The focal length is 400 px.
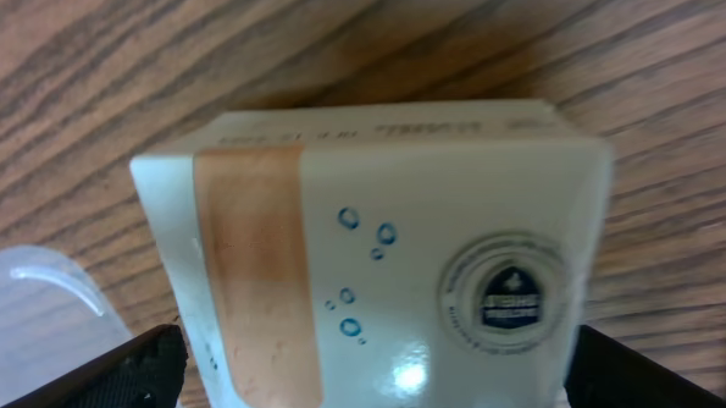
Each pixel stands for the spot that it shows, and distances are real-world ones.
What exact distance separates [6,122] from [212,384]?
9.5 centimetres

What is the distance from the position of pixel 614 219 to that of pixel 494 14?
2.26 inches

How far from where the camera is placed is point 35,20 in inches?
3.84

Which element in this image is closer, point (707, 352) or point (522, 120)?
point (522, 120)

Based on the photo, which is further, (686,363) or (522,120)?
(686,363)

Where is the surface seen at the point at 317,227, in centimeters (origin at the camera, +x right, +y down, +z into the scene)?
(-0.7, 0.4, 6.3)

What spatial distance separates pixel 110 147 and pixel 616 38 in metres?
0.127

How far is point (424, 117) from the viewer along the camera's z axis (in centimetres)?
7.6

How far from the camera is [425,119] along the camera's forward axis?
75 millimetres

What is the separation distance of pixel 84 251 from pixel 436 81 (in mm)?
118

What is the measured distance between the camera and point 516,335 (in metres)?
0.065

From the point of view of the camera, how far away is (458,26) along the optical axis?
8.5cm

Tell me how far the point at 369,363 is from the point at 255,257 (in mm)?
28

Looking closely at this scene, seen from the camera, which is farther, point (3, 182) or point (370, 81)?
point (3, 182)

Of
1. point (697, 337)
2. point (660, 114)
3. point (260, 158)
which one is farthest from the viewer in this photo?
point (697, 337)

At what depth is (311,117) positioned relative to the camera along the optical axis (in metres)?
0.084

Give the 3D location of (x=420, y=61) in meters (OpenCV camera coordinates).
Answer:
(0.013, -0.032, 0.089)

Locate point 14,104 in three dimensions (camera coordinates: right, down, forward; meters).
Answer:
(-0.095, -0.027, 0.108)

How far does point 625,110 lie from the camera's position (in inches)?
3.41

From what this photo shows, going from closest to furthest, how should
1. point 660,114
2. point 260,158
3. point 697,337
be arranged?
point 260,158, point 660,114, point 697,337

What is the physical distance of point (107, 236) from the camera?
12.1cm

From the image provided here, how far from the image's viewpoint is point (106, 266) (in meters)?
0.126
